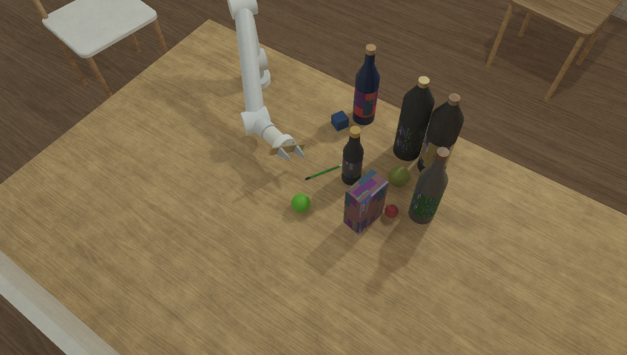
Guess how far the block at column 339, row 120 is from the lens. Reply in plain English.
It's roughly 1.51 metres from the lens.
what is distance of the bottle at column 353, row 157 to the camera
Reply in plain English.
Approximately 1.30 metres.
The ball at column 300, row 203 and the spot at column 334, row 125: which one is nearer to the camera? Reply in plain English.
Should be the ball at column 300, row 203.
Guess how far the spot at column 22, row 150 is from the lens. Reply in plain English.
2.42 metres from the camera.
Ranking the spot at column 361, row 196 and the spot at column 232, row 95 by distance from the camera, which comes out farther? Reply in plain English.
Looks like the spot at column 232, row 95.
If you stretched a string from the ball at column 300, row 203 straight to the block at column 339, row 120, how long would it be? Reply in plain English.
0.34 metres or so.
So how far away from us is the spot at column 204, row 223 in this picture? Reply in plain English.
Roughly 1.35 metres.
